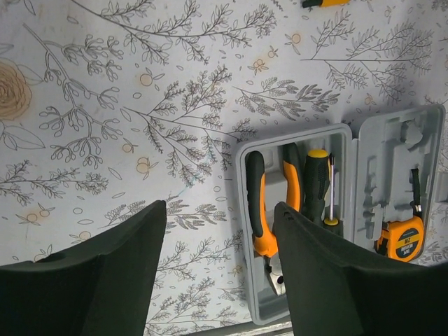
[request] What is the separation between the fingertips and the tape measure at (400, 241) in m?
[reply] Roughly 0.285 m.
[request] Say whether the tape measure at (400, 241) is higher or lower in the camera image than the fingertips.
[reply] Lower.
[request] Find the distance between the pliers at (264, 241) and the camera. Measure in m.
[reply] Roughly 0.256 m.
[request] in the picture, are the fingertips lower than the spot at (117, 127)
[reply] Yes.
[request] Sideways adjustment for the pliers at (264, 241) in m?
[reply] 0.041 m to the right.
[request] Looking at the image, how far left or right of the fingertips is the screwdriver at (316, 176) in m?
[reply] 0.087 m to the right.
